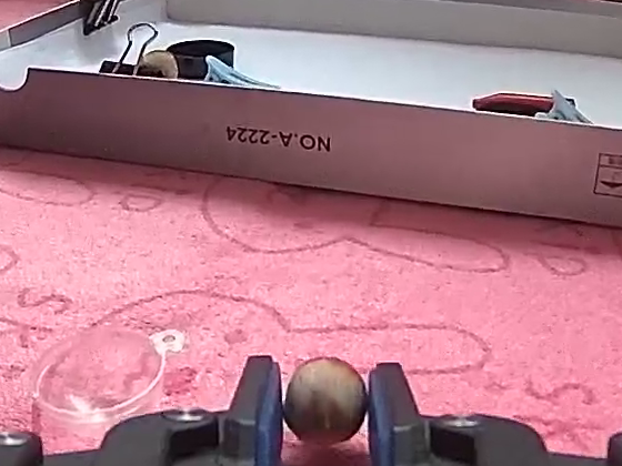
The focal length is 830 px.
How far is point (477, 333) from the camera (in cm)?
21.1
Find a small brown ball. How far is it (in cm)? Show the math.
Pixel: (327, 402)
Edges: (326, 358), (326, 444)
Span in pixels = 444 - 358 = 86 px
Actual span ≈ 1.6 cm
Distance = focal length × actual span / span in pixels = 830 × 1.6 / 86 = 15.4 cm
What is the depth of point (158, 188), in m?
0.284
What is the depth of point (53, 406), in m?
0.179
